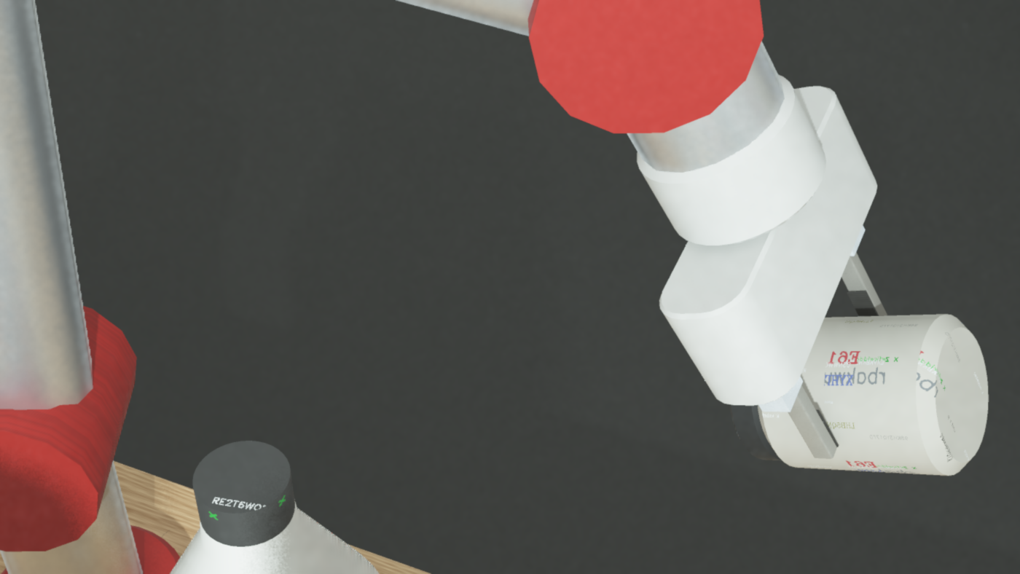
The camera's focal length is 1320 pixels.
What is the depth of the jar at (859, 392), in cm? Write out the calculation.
Actual size ≈ 7.0 cm
Edges: (855, 469), (863, 317)
Size in pixels = √((863 - 855)² + (469 - 317)²) = 152 px
Depth = focal length × actual size / size in pixels = 1320 × 7.0 / 152 = 60.8 cm
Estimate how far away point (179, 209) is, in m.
2.044
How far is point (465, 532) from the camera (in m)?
1.565
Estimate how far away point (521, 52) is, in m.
2.426
